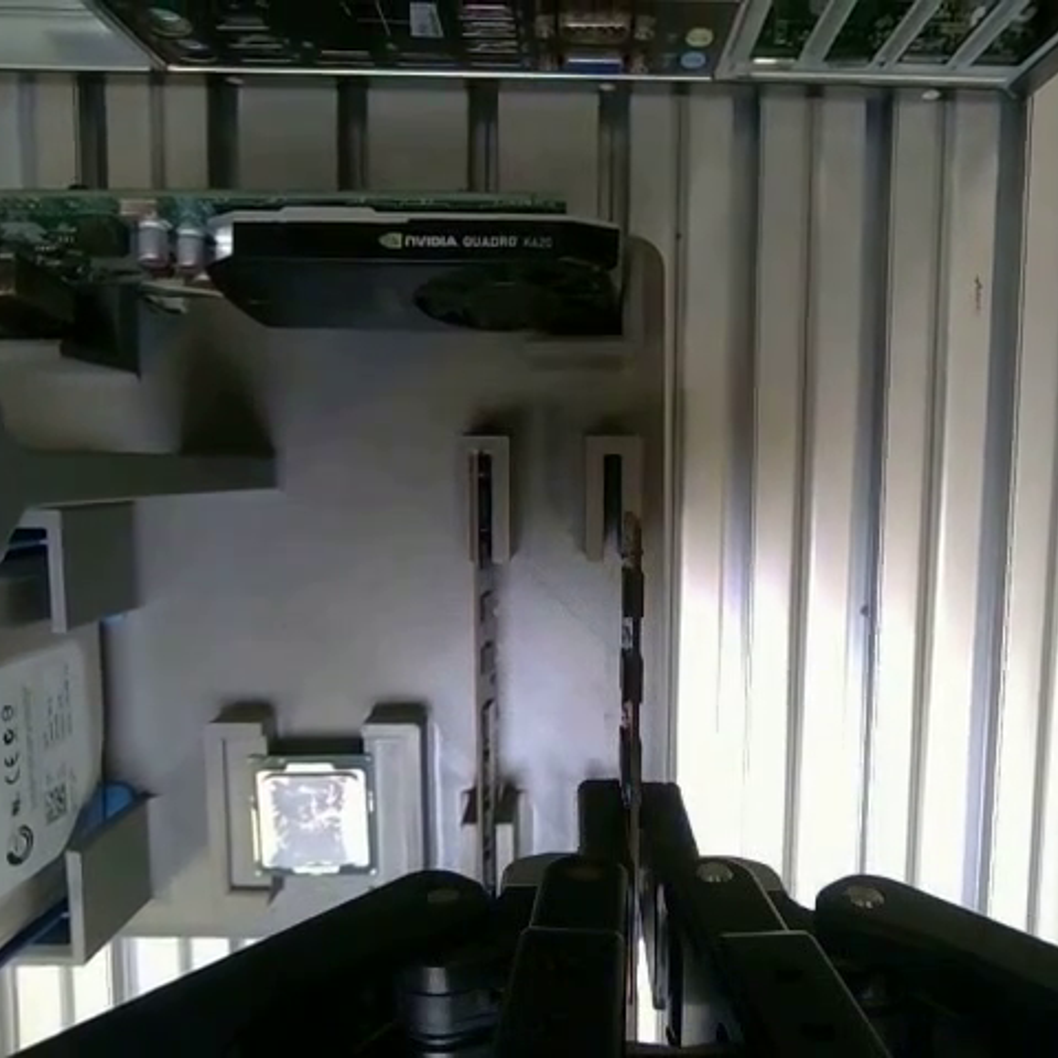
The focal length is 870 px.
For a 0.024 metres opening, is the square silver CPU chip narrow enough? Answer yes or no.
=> no
